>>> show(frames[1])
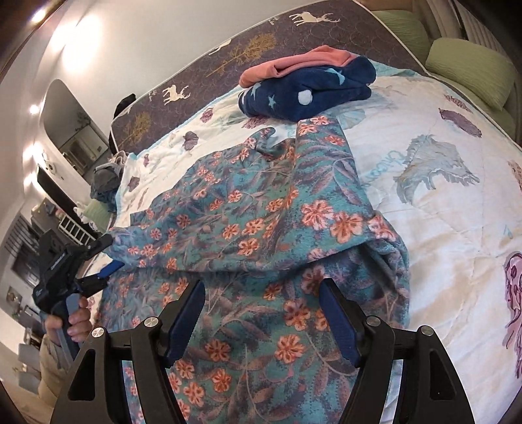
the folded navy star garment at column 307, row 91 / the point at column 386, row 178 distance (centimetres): 20.7
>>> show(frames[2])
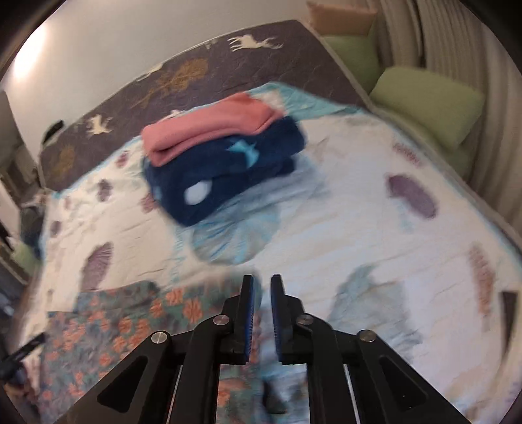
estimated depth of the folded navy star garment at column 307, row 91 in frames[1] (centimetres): 25.6
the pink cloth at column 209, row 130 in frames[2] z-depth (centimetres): 21.6
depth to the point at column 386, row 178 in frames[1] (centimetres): 14.7
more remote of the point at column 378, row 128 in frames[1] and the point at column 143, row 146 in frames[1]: point at column 143, row 146 in frames[1]
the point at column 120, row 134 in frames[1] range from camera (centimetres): 112.0
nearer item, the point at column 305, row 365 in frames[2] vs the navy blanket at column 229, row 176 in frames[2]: point at column 305, row 365 in frames[2]
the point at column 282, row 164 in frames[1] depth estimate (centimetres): 20.8
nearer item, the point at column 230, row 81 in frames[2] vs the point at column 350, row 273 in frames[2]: point at column 350, row 273 in frames[2]
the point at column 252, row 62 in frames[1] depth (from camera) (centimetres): 74.8
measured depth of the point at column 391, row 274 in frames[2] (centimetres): 15.1
